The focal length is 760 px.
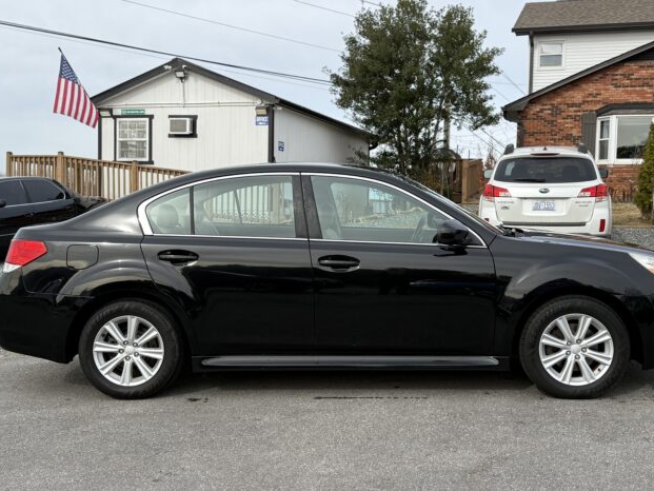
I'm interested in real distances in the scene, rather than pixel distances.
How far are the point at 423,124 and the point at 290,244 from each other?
18645 millimetres

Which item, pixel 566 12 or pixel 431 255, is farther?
pixel 566 12

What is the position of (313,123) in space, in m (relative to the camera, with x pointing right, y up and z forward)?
(-0.42, 3.74, 23.45)

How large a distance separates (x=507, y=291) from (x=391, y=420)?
1.13m

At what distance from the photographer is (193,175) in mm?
5370

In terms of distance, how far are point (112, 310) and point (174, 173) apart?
1493 cm

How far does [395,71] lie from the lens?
903 inches

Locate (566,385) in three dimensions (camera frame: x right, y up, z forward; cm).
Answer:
(157, -91, 493)

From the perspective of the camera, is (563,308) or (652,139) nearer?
(563,308)

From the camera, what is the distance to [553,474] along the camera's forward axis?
12.3ft

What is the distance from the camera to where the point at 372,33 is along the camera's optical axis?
23180 millimetres

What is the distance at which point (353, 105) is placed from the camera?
23971mm

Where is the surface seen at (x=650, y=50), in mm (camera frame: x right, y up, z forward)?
(9097, 5500, 21076)

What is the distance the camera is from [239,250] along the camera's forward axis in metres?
5.09

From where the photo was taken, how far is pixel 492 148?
33927 mm

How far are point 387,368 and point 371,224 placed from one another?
0.97m

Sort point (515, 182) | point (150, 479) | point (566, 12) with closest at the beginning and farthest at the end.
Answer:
point (150, 479) → point (515, 182) → point (566, 12)

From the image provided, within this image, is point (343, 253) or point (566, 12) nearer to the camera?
point (343, 253)

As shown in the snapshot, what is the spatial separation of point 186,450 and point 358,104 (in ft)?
67.1

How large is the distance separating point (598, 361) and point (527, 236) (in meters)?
1.00

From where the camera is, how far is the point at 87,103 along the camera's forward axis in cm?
2069

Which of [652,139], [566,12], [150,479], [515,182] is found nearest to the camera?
[150,479]

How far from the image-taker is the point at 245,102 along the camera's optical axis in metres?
20.7
